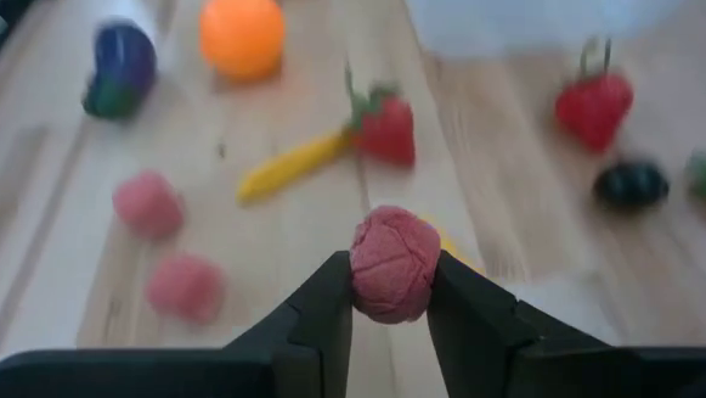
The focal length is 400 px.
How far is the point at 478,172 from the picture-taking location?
192 mm

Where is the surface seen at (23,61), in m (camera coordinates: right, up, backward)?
(-0.257, 0.107, -0.303)

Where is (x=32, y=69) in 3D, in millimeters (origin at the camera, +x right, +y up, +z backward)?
(-243, 98, -295)

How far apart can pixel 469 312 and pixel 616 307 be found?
11.1 cm

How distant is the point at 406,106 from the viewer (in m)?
0.188

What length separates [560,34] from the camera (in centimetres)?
24.1

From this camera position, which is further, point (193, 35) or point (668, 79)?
point (193, 35)

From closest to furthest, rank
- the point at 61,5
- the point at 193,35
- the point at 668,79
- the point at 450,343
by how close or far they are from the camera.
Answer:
the point at 450,343 < the point at 668,79 < the point at 193,35 < the point at 61,5

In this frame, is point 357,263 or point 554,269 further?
point 554,269

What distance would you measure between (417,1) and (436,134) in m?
0.127

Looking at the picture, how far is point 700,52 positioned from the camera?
218mm

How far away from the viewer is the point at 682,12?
23.8 centimetres

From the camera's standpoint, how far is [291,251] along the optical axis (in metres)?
0.180

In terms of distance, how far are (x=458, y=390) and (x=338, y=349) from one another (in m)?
0.027

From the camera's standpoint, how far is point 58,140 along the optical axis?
0.801 ft

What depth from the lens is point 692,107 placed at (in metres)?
0.197

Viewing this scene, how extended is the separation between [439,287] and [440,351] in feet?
0.048

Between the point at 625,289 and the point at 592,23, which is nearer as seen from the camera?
the point at 625,289

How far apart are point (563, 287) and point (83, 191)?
0.802 feet

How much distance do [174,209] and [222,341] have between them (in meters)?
0.069

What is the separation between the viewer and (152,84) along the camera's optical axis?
0.264 meters

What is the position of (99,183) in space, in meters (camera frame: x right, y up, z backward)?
(-0.143, 0.009, -0.220)

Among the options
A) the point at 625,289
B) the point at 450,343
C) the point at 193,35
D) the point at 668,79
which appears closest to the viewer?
the point at 450,343
